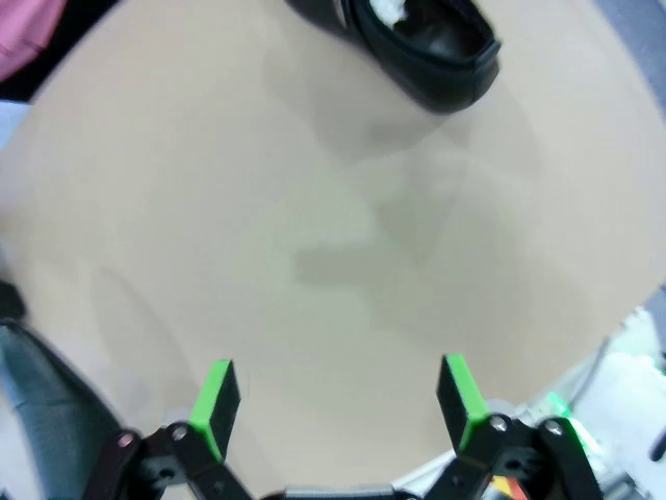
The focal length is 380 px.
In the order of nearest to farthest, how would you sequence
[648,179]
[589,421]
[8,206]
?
[648,179], [8,206], [589,421]

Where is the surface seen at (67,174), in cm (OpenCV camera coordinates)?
(-28.6, -9.0, 32.7)

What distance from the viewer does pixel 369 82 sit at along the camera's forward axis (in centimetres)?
29.8

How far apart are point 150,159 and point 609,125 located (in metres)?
0.447

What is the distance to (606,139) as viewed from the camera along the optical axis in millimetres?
287

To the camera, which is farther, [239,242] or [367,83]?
[239,242]

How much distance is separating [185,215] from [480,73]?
26.8 centimetres

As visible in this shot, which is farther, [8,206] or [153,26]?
[8,206]

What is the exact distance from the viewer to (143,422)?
1.188 feet

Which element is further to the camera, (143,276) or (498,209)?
(143,276)

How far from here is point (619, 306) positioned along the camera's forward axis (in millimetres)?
309

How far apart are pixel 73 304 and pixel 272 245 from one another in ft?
0.804

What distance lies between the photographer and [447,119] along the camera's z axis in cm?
29.8

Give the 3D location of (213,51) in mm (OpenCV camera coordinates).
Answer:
(-111, -191, 301)

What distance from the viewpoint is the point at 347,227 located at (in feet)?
1.040

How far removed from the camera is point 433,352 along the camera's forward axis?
328 mm

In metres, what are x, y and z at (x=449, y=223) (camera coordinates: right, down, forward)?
(0.099, -0.030, 0.311)

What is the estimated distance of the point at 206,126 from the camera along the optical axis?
31.2cm

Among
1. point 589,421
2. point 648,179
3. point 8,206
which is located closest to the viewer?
point 648,179

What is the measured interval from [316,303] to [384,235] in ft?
0.272

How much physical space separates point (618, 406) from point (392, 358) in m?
0.339

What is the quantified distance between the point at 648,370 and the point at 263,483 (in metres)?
0.542

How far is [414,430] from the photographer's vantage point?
0.341 meters
